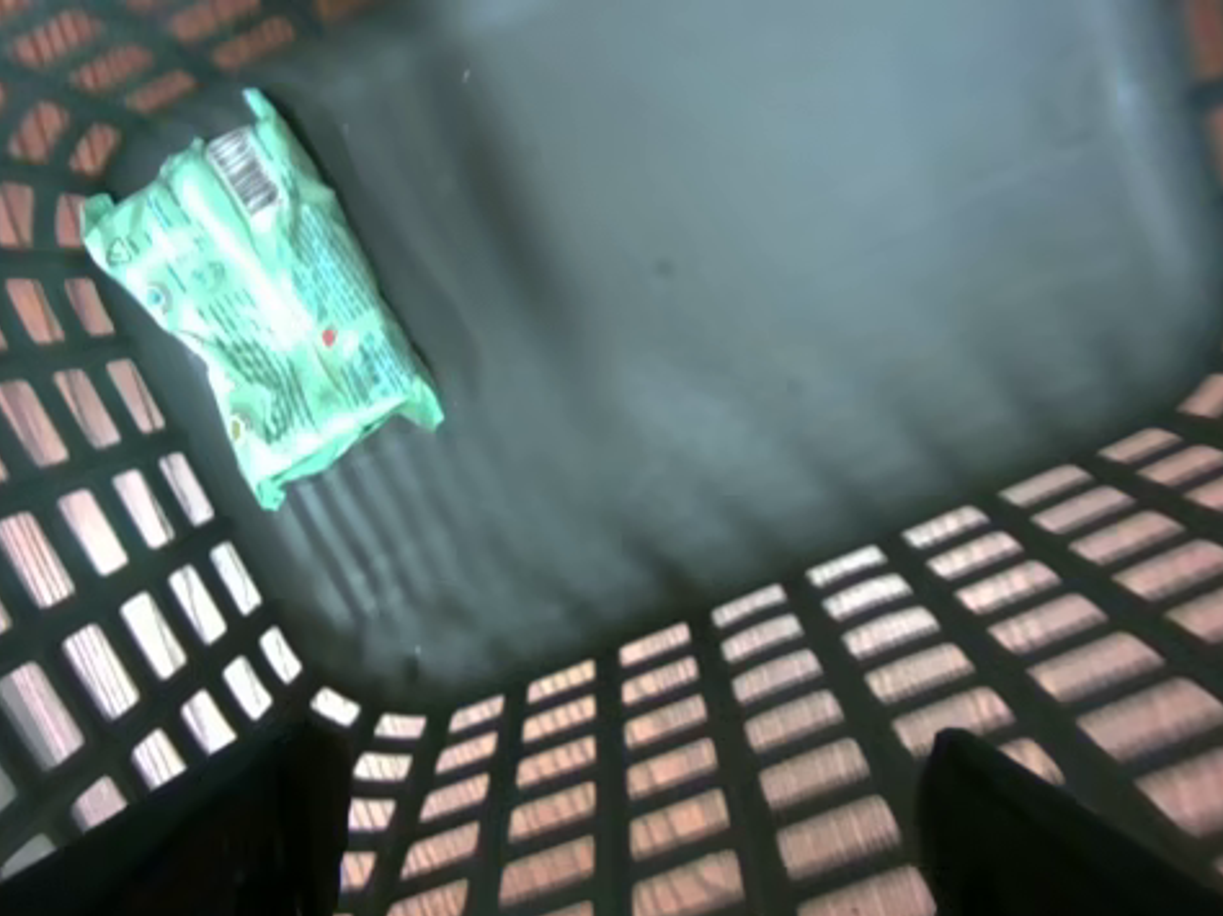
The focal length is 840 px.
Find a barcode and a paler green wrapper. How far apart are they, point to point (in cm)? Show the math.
Barcode: pixel (236, 153), depth ≈ 26.6 cm
Paler green wrapper: pixel (228, 246), depth ≈ 27.2 cm
Offset in the image plane ≈ 2.9 cm
Depth offset = 27.2 - 26.6 = 0.6 cm
Straight-line distance = √(offset in the image plane² + depth offset²) = √(2.9² + 0.6²) = 3.0 cm
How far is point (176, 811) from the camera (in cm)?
6.9
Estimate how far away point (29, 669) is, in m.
0.208
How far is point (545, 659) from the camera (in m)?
0.320
